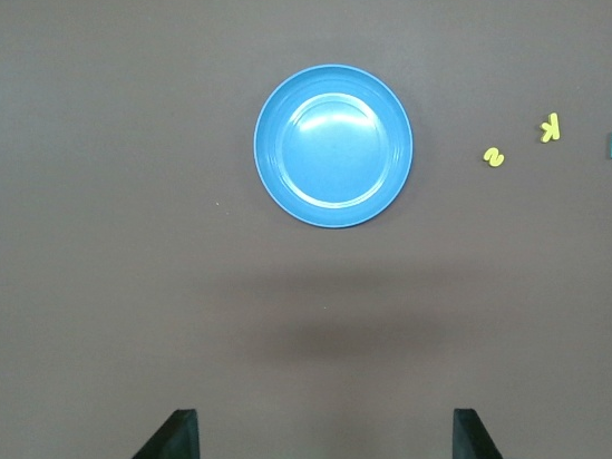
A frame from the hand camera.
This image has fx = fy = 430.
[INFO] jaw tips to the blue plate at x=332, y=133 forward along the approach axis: 40.1 cm
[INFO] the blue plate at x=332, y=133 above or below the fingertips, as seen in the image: above
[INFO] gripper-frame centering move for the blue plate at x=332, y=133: 1.8 cm to the left; 18.3 cm up
